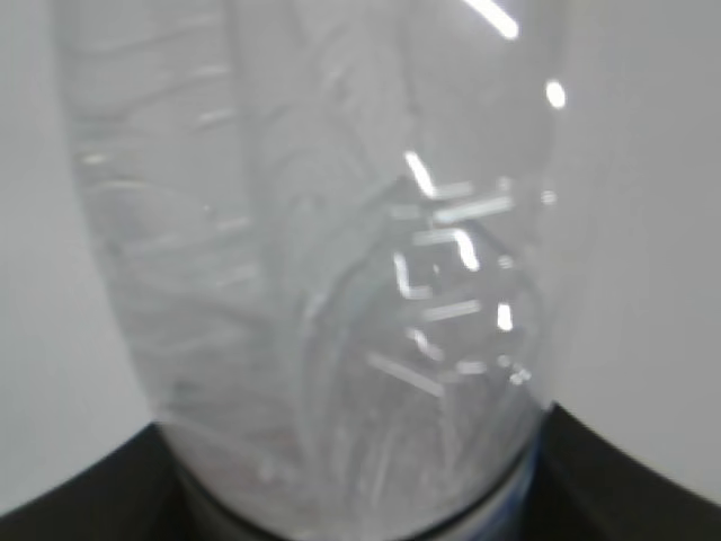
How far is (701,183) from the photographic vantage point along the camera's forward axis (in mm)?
256

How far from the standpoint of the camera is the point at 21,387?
0.23 meters

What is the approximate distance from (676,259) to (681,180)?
3.7 cm

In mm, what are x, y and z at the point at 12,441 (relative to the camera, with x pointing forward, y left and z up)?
(232, 146, -80)

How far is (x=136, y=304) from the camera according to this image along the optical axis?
0.22 m

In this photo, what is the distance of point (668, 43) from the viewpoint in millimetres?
269

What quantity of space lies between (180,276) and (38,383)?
0.251ft

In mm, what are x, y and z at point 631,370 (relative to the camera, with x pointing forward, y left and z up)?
(248, -120, -53)

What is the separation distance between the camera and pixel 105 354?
0.23m

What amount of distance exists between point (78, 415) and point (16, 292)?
0.06 metres

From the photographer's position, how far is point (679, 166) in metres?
0.26

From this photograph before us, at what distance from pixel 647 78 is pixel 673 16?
0.116ft

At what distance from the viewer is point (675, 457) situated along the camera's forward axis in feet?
0.80

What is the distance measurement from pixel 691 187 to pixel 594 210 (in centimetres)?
4.9

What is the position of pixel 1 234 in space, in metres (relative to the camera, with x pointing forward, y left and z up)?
(0.242, 0.157, 0.007)

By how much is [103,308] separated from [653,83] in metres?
0.27

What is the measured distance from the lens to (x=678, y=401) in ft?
0.80

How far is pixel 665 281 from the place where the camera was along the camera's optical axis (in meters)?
0.25
